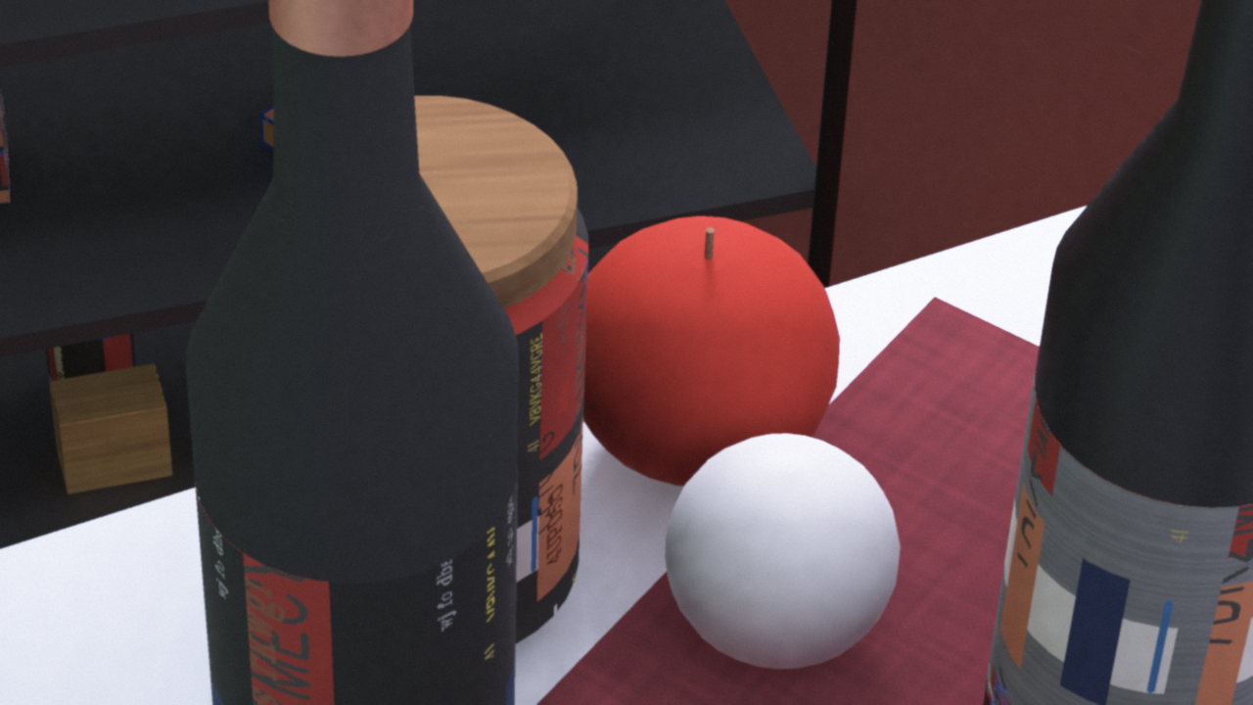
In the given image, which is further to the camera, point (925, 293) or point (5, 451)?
point (5, 451)

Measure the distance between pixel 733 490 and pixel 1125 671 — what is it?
13.2 centimetres

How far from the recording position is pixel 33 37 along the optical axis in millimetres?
1927

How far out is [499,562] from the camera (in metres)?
0.794

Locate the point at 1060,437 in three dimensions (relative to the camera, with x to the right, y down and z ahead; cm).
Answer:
(10.4, 2.0, 80.6)

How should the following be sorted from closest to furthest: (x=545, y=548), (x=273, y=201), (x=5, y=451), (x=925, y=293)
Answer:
(x=273, y=201)
(x=545, y=548)
(x=925, y=293)
(x=5, y=451)

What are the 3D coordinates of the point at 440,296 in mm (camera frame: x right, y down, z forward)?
(-41, -12, 740)

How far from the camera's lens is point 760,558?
0.909 meters

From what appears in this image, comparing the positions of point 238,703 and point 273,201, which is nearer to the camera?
point 273,201

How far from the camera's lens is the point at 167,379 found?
7.773 feet

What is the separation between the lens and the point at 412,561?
76.7cm

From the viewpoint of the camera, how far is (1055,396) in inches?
31.60

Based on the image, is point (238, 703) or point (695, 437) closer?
point (238, 703)

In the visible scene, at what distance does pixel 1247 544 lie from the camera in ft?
2.640

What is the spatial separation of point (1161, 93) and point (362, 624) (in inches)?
77.50

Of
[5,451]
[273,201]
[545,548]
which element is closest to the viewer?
[273,201]

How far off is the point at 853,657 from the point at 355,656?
0.215 metres

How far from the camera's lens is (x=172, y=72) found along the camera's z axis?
7.428ft

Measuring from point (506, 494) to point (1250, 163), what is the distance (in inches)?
7.33

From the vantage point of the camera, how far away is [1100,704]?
84.7 centimetres

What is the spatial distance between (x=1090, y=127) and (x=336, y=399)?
6.401 feet

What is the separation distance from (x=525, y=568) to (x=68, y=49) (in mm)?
1076

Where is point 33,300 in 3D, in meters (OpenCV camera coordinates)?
(-0.369, -0.033, 2.095)
